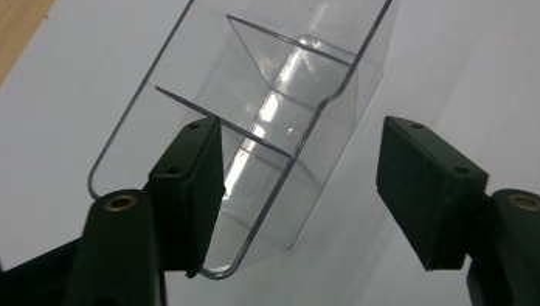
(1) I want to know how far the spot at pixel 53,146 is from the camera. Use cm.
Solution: Approx. 25.5 cm.
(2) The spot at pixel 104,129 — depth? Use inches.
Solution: Approx. 9.7 in.
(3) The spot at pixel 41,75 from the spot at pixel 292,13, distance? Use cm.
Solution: Approx. 20.6 cm.
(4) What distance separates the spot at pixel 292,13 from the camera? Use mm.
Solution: Approx. 226 mm.
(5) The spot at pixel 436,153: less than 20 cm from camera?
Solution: Yes.
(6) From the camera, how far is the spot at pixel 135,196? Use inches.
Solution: Approx. 2.9 in.
